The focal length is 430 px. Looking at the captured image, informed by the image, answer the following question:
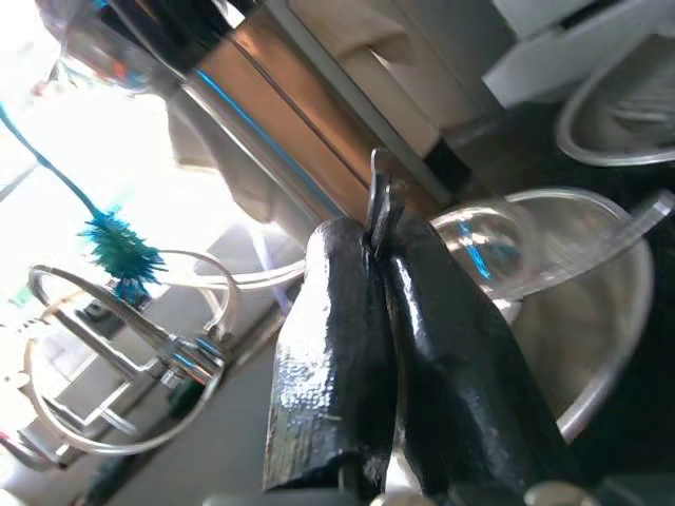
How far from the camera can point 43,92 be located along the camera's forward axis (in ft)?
1.543

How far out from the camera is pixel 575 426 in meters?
0.145

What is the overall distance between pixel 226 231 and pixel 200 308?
0.112 m

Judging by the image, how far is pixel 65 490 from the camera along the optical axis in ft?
1.843

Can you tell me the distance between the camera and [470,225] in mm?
215

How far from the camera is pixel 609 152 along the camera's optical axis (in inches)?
8.89

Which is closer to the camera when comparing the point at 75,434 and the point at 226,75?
the point at 226,75

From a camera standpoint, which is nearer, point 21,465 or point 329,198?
point 329,198

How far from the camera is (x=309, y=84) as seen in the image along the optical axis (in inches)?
13.84

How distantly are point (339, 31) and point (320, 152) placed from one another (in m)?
0.162

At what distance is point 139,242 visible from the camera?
40.7 cm

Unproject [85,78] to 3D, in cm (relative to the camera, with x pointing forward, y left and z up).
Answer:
(44.5, 26.0, 17.5)

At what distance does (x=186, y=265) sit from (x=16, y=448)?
317 millimetres

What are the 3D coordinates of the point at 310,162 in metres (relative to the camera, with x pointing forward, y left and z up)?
(0.365, 0.020, 0.071)

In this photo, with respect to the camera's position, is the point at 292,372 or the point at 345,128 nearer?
the point at 292,372

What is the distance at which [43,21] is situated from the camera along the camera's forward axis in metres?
0.396

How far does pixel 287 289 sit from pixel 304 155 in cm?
22.2
